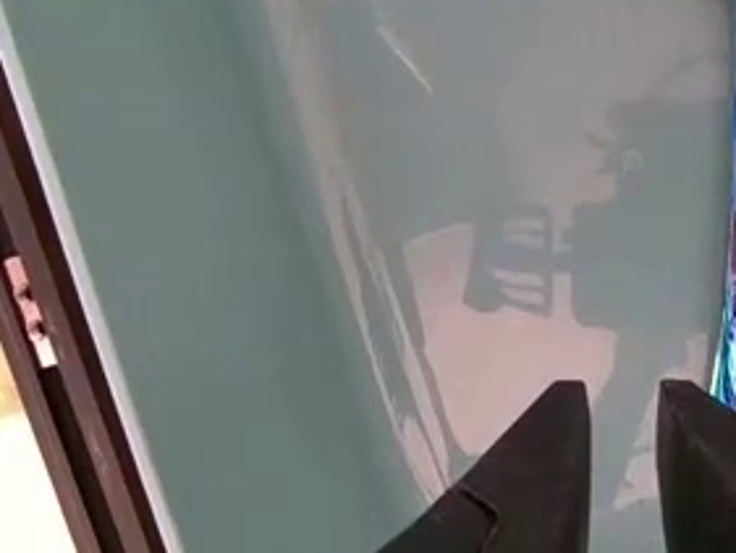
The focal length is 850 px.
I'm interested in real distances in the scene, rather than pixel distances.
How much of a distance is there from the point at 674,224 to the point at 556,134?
0.034 m

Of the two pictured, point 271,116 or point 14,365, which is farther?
point 14,365

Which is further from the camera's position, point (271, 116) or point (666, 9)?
point (271, 116)

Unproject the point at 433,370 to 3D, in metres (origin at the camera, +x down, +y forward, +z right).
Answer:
(0.023, 0.205, 0.016)

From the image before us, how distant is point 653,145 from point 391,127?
61 mm

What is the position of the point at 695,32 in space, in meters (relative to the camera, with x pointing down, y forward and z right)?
(-0.054, 0.176, 0.071)

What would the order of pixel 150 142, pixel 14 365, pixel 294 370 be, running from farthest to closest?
pixel 14 365, pixel 294 370, pixel 150 142

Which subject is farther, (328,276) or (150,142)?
(328,276)

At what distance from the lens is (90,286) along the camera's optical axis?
0.484 ft

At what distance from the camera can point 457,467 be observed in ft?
0.678

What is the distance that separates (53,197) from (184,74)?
0.151ft

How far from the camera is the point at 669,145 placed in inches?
7.13

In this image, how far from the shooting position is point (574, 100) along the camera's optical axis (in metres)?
0.187

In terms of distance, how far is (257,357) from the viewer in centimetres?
17.9

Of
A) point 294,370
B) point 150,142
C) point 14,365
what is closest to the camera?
point 150,142

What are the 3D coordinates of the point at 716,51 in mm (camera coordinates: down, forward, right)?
(-50, 175, 76)

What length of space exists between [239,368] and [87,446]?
70mm

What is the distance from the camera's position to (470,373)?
0.203 meters

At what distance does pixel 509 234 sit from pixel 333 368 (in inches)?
2.02

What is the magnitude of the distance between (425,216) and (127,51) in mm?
71

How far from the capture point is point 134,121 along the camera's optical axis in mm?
165

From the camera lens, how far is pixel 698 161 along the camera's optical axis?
179 mm

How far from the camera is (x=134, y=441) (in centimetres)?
14.9
